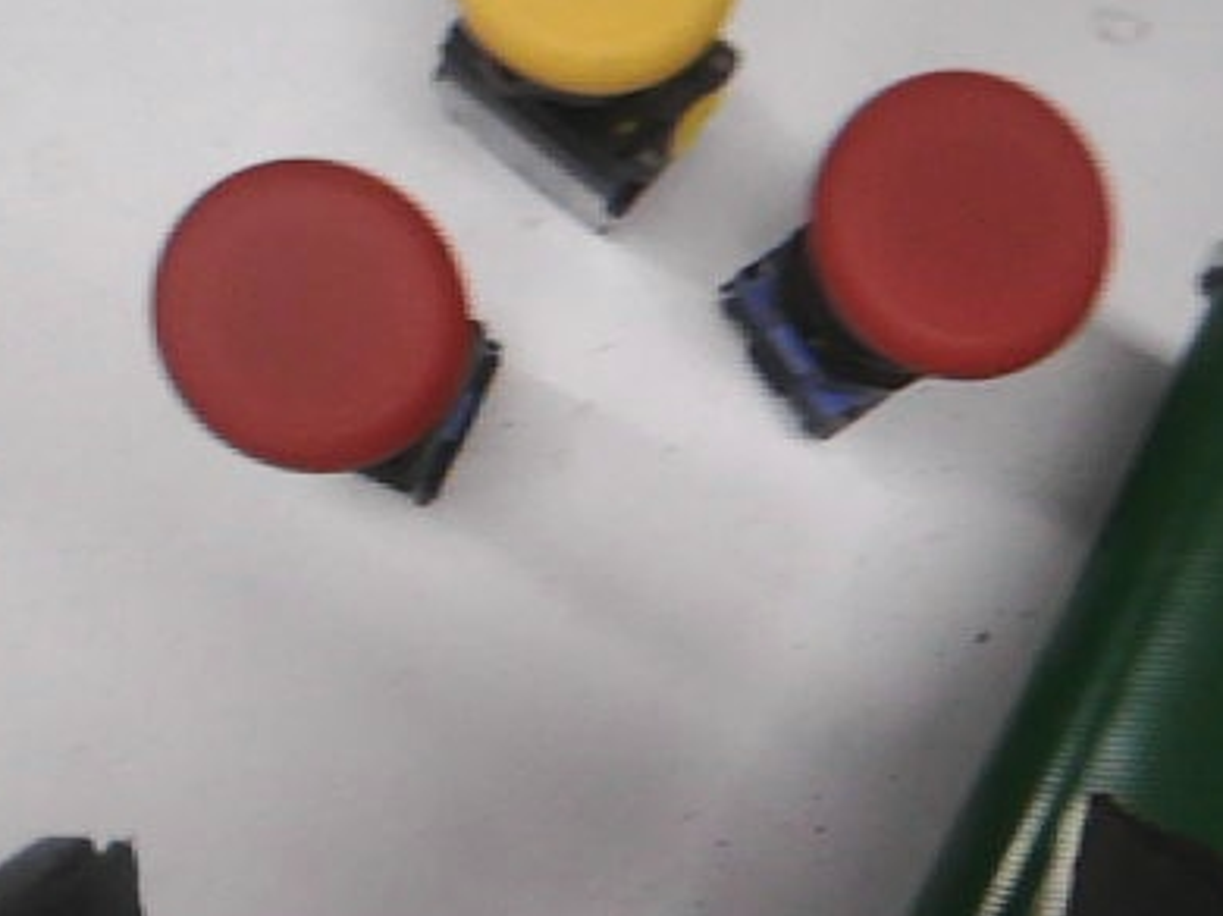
Q1. I need the width of the red button at 312,305. In inches, please.
A1. 1.5 inches

